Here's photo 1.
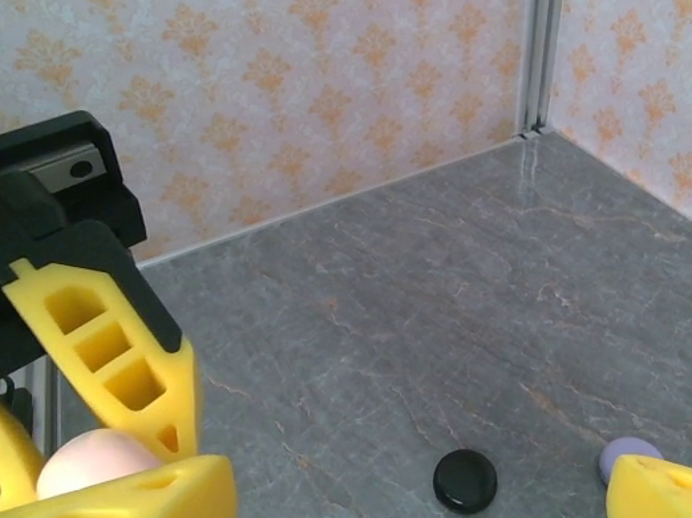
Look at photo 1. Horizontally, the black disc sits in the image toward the right.
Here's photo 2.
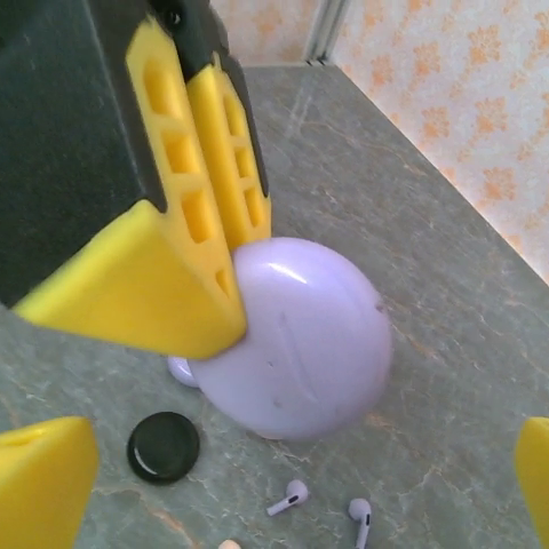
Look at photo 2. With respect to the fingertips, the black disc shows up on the left side of the frame.
